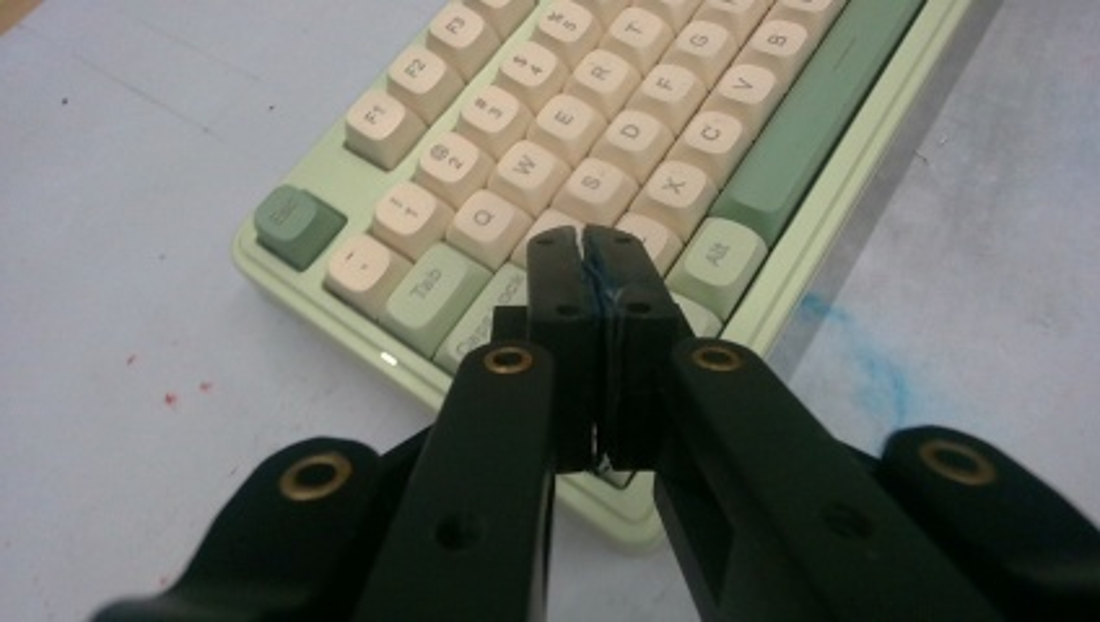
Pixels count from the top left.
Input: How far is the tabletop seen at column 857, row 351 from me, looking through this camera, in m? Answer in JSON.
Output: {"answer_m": 0.149}
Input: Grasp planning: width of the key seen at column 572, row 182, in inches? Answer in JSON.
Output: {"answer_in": 0.6}
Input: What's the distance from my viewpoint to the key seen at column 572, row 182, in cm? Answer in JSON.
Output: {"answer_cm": 14.9}
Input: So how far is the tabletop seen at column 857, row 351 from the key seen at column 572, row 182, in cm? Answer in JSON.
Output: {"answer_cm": 8.8}
